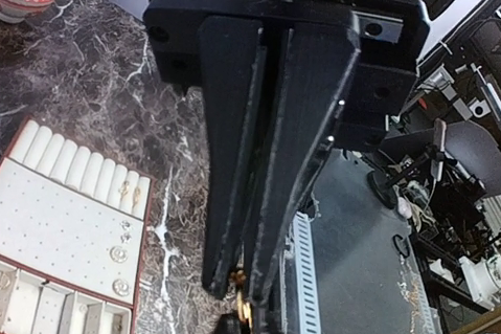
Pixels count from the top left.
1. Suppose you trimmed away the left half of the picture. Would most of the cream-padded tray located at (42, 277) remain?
No
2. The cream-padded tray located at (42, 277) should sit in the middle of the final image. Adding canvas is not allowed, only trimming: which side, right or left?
Right
